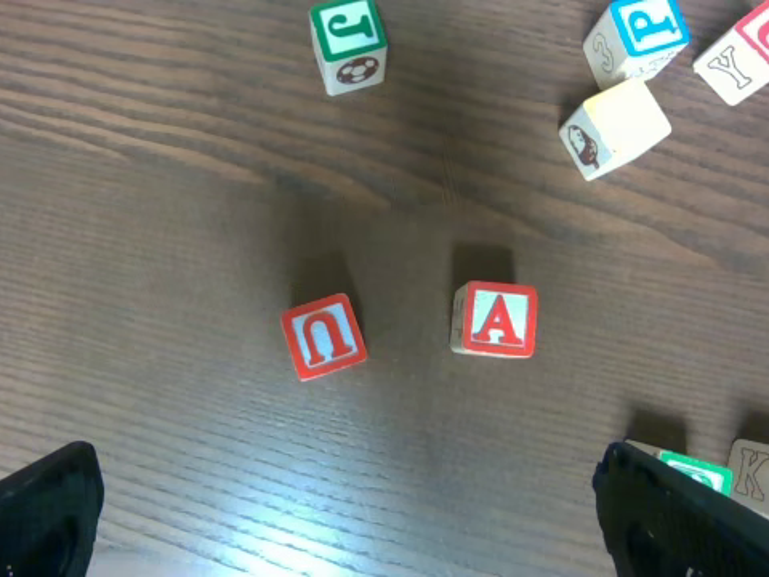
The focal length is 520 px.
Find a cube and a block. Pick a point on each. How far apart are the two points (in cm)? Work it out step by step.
Cube: pixel (616, 127), depth: about 22.8 cm
Block: pixel (348, 34), depth: about 23.6 cm
Gap in the image plane: about 12.6 cm
Depth gap = 23.6 - 22.8 = 0.8 cm
Distance = sqrt(gap in the image plane^2 + depth gap^2) = sqrt(12.6^2 + 0.8^2) = 12.6 cm
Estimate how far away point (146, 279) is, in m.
0.254
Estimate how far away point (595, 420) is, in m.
0.241
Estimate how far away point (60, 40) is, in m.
0.272
